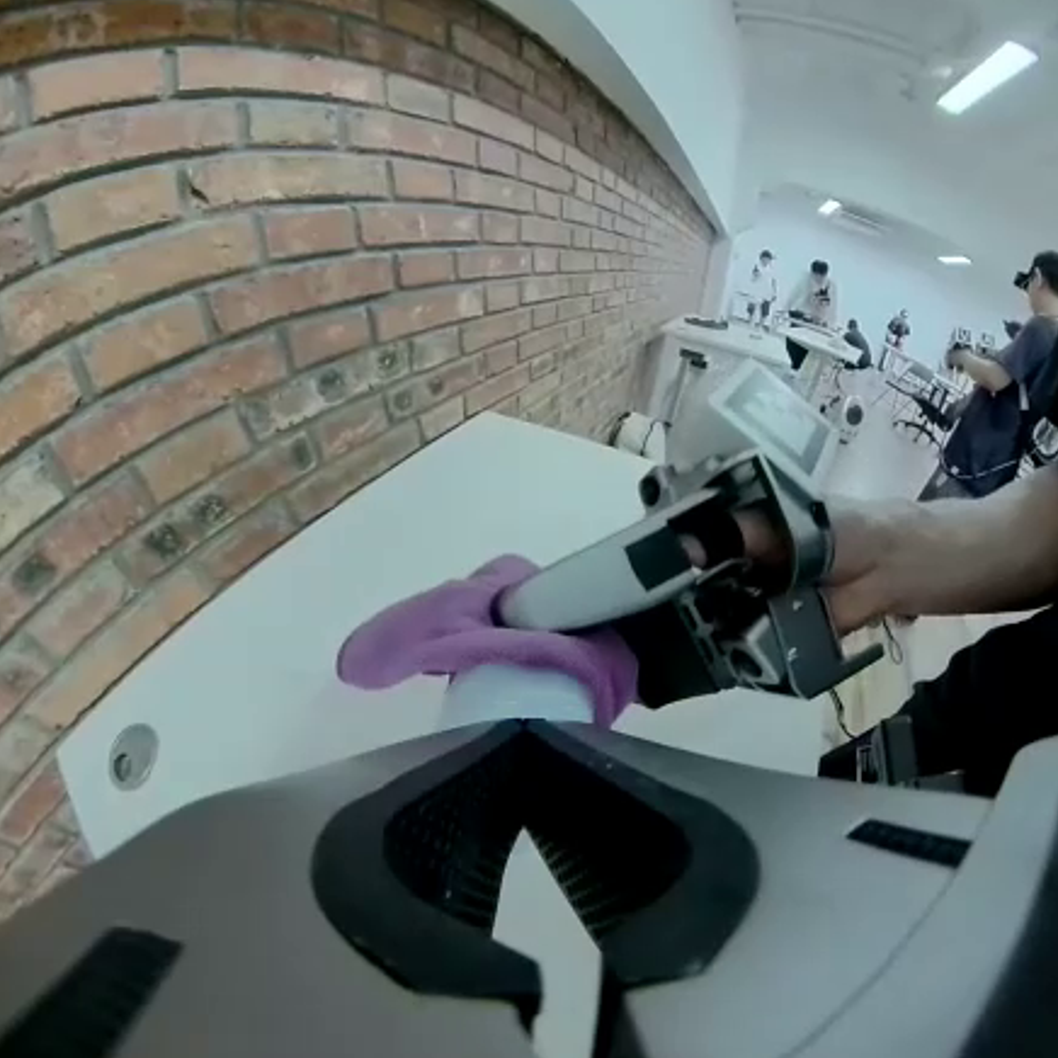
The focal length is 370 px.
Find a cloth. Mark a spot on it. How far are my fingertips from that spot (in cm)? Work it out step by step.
Where the fingertips would meet: at (540, 714), depth ≈ 11.0 cm
Cloth: at (447, 627), depth ≈ 14.0 cm
Ahead = object depth − fingertip depth = 14.0 − 11.0 = 3.0 cm
Right of the fingertips ≈ -3.4 cm
Down from the fingertips ≈ -2.2 cm
Total distance = √(ahead² + right² + down²) = √(3.0² + (-3.4)² + (-2.2)²) = 5.0 cm
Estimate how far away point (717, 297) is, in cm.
307.9
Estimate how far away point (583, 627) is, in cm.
13.7
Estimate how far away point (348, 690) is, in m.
0.30
